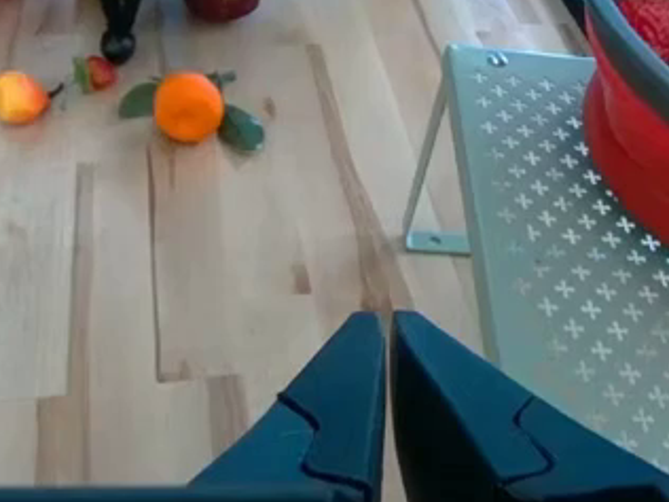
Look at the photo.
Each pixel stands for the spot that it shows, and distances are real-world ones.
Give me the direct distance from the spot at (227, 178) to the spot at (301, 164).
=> 1.9 inches.
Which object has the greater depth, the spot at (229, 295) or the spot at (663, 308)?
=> The spot at (229, 295).
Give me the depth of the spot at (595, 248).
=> 10.1 inches.
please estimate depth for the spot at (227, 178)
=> 17.0 inches.
